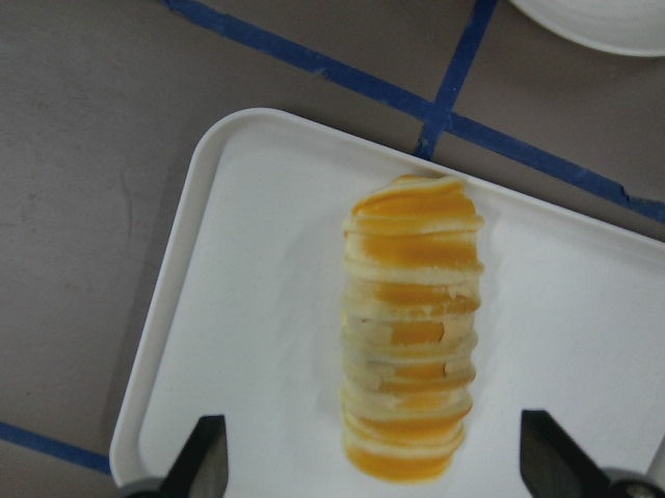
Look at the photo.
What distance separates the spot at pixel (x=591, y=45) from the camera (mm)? Approximately 214 millimeters.
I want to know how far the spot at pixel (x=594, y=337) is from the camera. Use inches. 10.2 inches.
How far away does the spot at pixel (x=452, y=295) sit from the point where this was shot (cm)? Maybe 21.3 centimeters.
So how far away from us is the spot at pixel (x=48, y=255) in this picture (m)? It's 0.243 meters away.
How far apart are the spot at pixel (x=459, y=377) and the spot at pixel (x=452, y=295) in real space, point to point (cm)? Around 4.0 centimeters, point to point.
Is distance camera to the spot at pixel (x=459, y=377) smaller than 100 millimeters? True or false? false
